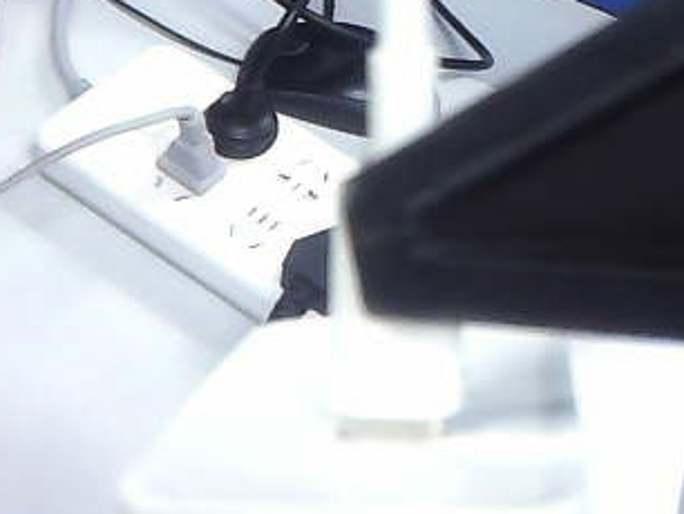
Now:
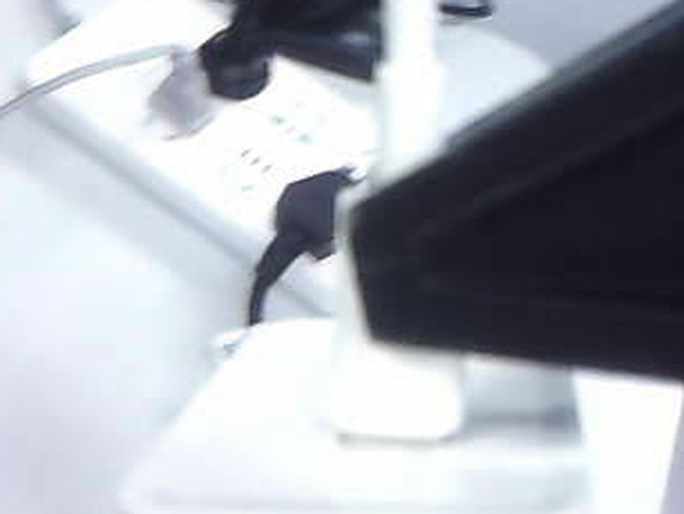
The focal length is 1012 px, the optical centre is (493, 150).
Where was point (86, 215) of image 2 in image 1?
[97, 278]
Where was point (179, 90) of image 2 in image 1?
[188, 150]
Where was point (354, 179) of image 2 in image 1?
hidden
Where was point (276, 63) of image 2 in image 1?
[281, 121]
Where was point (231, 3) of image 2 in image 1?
[238, 63]
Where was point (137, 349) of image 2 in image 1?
[149, 411]
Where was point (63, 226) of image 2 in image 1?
[75, 290]
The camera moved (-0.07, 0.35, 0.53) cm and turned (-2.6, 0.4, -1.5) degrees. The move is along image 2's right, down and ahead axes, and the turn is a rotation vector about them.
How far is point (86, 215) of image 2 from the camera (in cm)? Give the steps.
Match in image 1: (97, 278)
Lens distortion: small
Without the rotation = (97, 278) rotated by (2.6, -0.4, 1.5) degrees = (88, 221)
Disparity in y = 221 - 215 = 6 px, too small to triangulate
Estimated depth ≈ 45.9 cm
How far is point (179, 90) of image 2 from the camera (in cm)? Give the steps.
Match in image 1: (188, 150)
Lens distortion: small
Without the rotation = (188, 150) rotated by (2.6, -0.4, 1.5) degrees = (181, 96)
Disparity in y = 96 - 90 = 6 px, too small to triangulate
Estimated depth ≈ 45.2 cm
